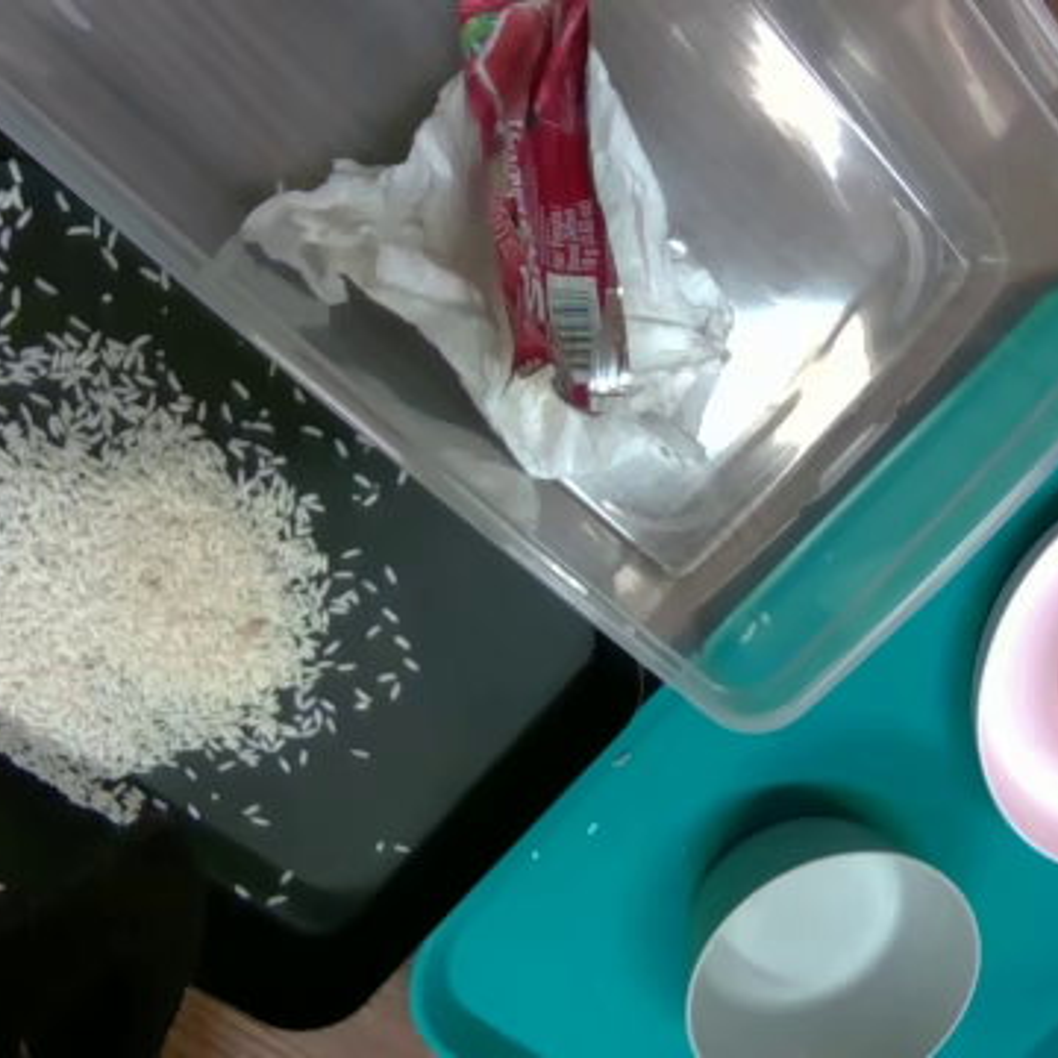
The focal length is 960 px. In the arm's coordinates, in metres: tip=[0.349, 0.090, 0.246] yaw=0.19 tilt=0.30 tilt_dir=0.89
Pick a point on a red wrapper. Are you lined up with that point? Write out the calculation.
Red wrapper: at (524, 107)
Going straight down, the gripper lands at: (498, 463)
Offset right in the picture ≈ 0.010 m
Offset up in the picture ≈ 0.103 m
Picture right, in the arm's axes = (cos(yaw), sin(yaw)) = (cos(0.19), sin(0.19)) = (0.982, 0.189)
Picture up, in the arm's axes = (-sin(yaw), cos(yaw)) = (-0.189, 0.982)
Move = offset right × picture right + offset up × picture up = 0.010 × (0.982, 0.189) + 0.103 × (-0.189, 0.982) = (-0.010, 0.103) m
Target = tip + move = (0.349, 0.090) + (-0.010, 0.103) = (0.339, 0.193) m
Length of the move = √((-0.010)² + 0.103²) = 0.103 m
Lined up (within 0.02 m)? 0.103 ≥ 0.02, so no
